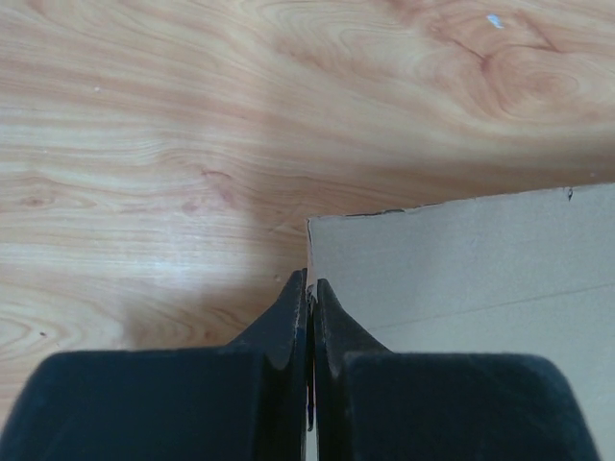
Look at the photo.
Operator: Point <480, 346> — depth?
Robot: 7.9 inches
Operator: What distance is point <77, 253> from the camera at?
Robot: 7.7 inches
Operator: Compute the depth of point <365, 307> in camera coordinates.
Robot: 7.2 inches
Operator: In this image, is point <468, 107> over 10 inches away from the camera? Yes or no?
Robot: no
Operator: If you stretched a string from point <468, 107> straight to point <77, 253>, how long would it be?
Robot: 8.9 inches
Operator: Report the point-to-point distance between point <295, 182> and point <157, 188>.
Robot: 2.8 inches
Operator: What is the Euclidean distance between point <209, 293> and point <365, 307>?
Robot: 3.5 inches
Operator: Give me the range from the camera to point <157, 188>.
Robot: 7.6 inches
